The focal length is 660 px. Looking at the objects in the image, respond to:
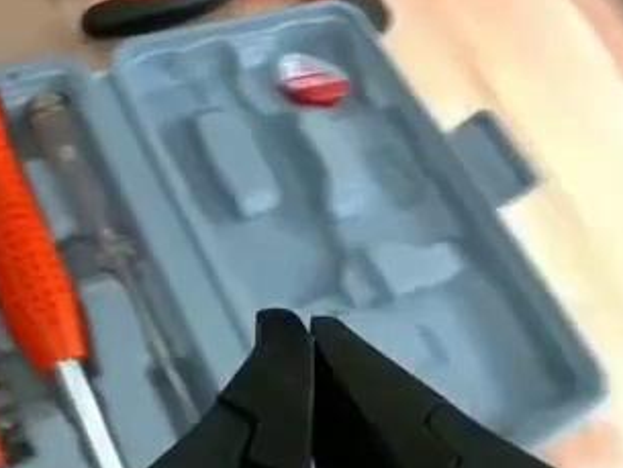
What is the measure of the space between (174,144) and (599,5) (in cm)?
30.9

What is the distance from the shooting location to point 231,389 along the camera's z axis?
7.6 cm

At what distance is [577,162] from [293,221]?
0.560 ft

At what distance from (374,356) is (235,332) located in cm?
13.2

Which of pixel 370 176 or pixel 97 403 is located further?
pixel 370 176

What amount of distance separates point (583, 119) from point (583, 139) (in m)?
0.01

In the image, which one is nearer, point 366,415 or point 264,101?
point 366,415

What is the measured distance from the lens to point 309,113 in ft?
0.91

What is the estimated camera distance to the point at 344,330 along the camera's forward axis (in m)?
0.10

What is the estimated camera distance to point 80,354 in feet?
0.65

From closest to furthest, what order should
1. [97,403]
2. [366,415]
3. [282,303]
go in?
1. [366,415]
2. [97,403]
3. [282,303]

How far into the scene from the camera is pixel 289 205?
26.7 cm

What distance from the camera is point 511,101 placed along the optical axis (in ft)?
1.17

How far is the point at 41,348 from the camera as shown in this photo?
0.20 metres

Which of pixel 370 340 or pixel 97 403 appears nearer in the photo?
pixel 97 403

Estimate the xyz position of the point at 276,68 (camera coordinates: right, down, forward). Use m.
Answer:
(-0.016, -0.073, 0.293)

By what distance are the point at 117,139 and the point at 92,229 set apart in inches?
1.37

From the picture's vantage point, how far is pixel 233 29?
0.941ft

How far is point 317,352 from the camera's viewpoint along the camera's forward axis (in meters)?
0.09

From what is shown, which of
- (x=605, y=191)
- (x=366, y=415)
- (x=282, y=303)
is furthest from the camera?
(x=605, y=191)

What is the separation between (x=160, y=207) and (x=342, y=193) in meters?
0.07

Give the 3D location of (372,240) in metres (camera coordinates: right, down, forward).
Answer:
(0.024, 0.002, 0.267)

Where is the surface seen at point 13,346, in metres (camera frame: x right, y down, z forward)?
(-0.094, 0.035, 0.199)
